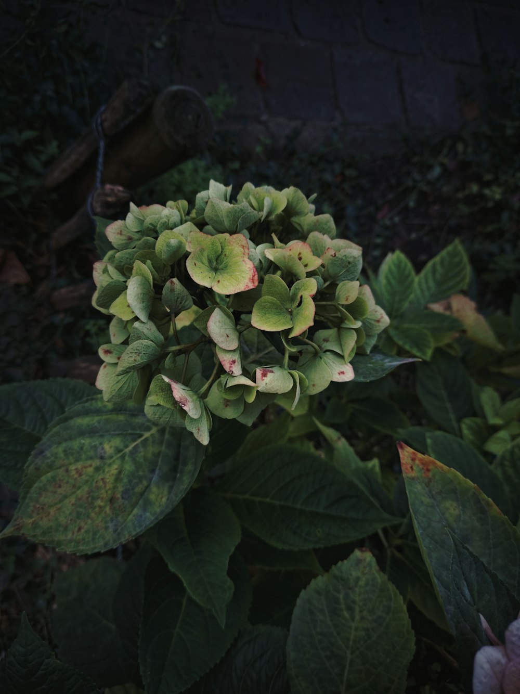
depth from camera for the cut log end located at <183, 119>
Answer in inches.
The z-distance from the camera to the cut log end located at <183, 119> is 36.4in.
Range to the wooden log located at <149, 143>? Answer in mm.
In this image, the depth of the wooden log located at <149, 143> is roughly 959mm.
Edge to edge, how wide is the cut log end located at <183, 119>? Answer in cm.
The cut log end located at <183, 119> has a width of 9.5cm.
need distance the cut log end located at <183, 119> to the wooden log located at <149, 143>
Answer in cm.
From the cut log end located at <183, 119> to the wooden log located at <149, 143> it is 6.7cm.
